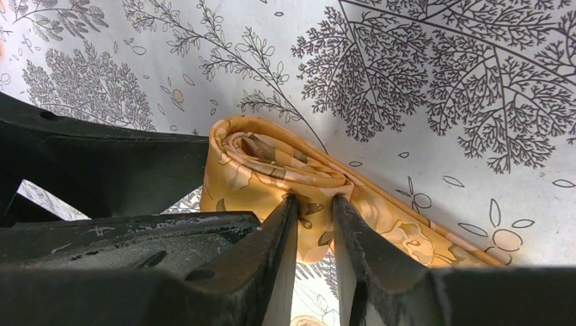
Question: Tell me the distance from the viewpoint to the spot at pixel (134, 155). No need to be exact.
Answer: Roughly 7 inches.

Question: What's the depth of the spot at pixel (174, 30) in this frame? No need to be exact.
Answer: Somewhere near 7 inches.

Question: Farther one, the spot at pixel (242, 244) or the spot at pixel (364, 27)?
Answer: That's the spot at pixel (364, 27).

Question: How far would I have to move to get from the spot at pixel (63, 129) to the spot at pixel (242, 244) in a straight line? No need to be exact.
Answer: That's roughly 4 inches.

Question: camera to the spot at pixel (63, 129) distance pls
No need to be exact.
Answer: About 6 inches.

